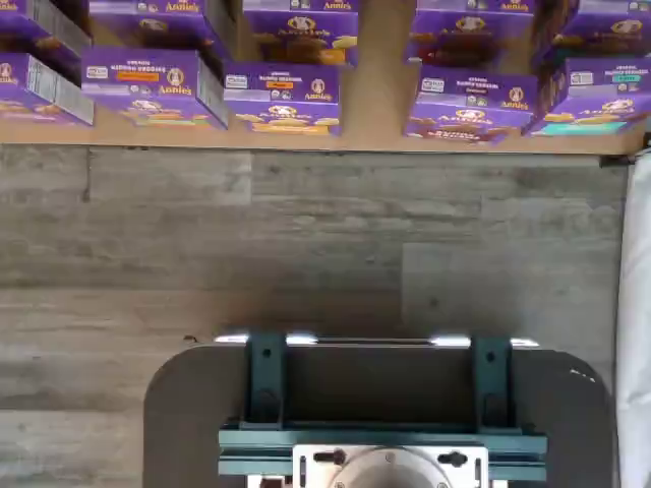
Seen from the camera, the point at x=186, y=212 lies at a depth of 0.99 meters.
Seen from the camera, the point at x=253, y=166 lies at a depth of 0.99 meters.
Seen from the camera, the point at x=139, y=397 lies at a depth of 1.00 meters.
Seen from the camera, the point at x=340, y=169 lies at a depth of 0.98 meters.
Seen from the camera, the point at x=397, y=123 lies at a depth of 0.92 meters.
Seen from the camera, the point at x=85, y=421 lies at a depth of 1.00 meters.
